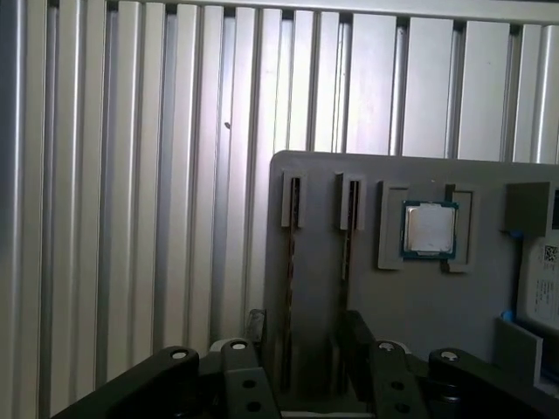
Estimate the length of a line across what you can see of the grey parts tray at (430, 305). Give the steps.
Physical span ≈ 17.1 cm
Edge pixels: (267, 270), (515, 283)
Span in the image = √((515 − 267)² + (283 − 270)²) = 248 px
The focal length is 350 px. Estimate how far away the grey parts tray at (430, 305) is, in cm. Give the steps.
Distance from the camera = focal length × physical span ÷ span in the image = 350 × 17.1 ÷ 248 = 24.1 cm
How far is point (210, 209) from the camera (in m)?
0.238
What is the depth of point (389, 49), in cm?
23.4
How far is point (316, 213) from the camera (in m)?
0.230
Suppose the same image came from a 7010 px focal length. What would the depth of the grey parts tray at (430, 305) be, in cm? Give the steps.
Distance from the camera = focal length × physical span ÷ span in the image = 7010 × 17.1 ÷ 248 = 483.4 cm
